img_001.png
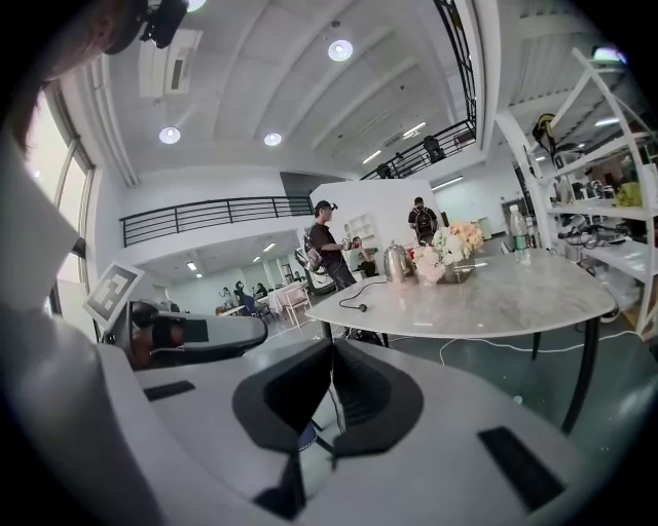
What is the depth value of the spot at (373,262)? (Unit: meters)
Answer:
Close to 3.70 m.
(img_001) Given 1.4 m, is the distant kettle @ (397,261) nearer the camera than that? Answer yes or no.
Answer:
Yes.
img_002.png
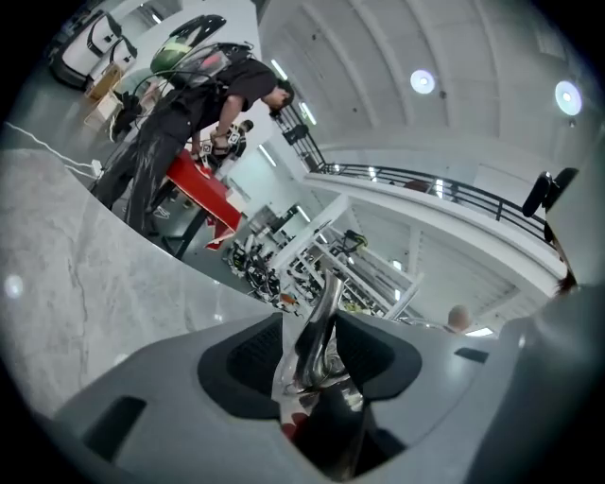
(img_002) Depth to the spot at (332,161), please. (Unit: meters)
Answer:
Somewhere near 6.69 m.
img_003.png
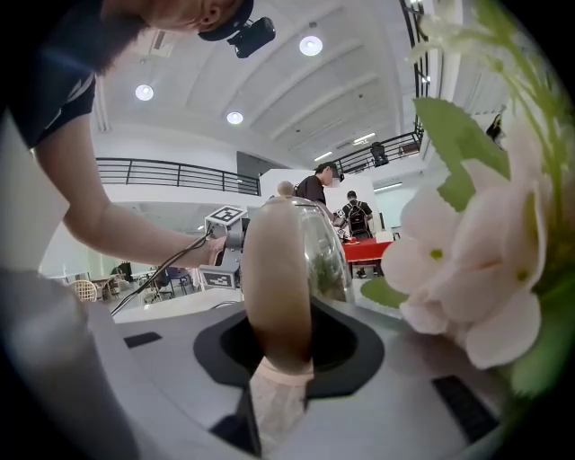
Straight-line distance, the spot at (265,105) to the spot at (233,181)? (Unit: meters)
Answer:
Best guess: 3.39 m.
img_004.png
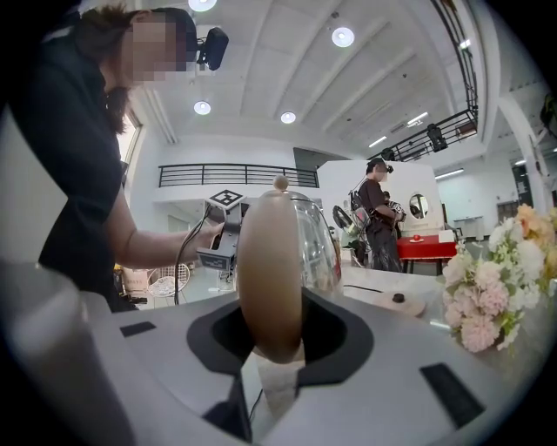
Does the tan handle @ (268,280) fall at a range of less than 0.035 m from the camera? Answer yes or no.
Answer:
No.
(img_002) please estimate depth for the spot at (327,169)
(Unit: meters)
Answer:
I'd say 4.88 m.
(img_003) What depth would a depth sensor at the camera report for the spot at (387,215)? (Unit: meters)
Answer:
Depth: 4.35 m.
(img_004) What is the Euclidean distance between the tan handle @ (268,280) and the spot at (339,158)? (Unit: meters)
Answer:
Straight line: 7.97 m.
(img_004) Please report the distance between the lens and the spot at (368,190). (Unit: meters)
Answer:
Roughly 1.14 m from the viewpoint.
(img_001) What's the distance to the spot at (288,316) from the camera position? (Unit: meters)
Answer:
Depth: 3.43 m.
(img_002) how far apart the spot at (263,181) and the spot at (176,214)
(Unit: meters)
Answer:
Estimated: 3.85 m.
